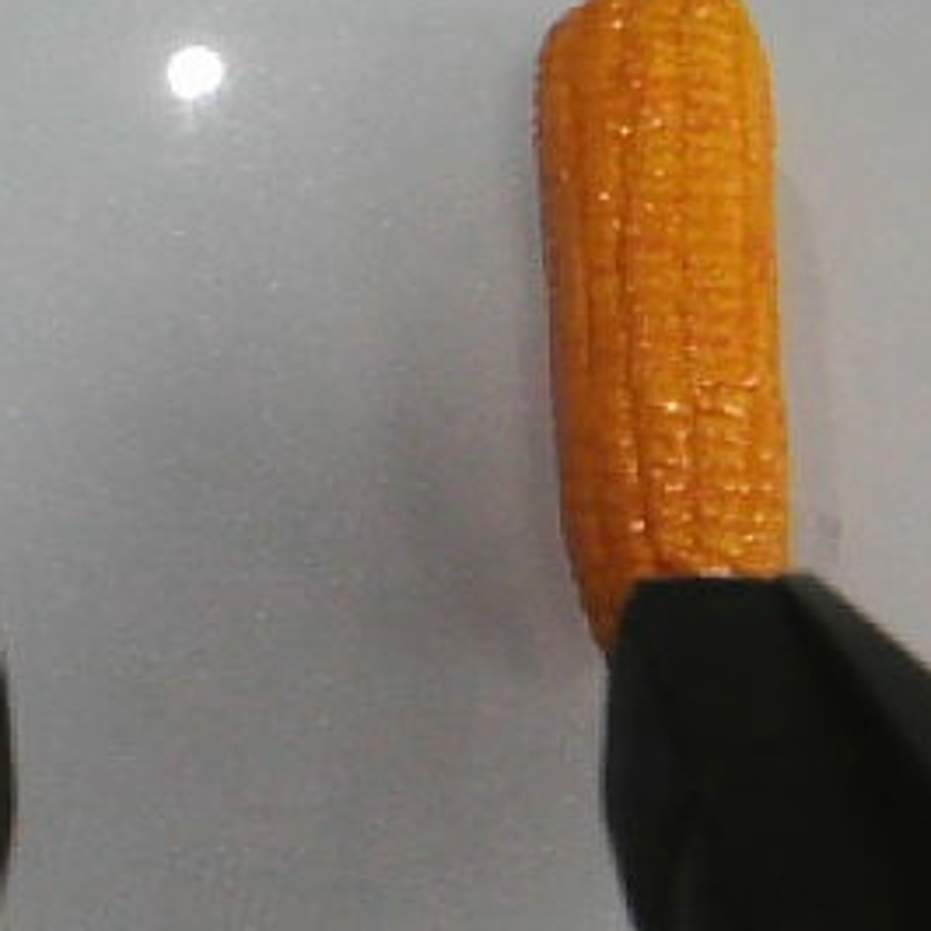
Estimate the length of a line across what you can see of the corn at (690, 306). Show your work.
Physical size ~ 3.9 cm
Edge pixels: (550, 313), (778, 303)
Apparent size = sqrt((778 - 550)**2 + (313 - 303)**2) = 228 px
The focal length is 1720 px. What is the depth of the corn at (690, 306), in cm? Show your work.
Distance from the camera = focal length * physical size / apparent size = 1720 * 3.9 / 228 = 29.4 cm
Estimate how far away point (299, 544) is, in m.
0.335
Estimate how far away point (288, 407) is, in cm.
34.7
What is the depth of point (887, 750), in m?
0.091
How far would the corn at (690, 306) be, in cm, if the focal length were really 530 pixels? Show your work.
Distance from the camera = focal length * physical size / apparent size = 530 * 3.9 / 228 = 9.1 cm
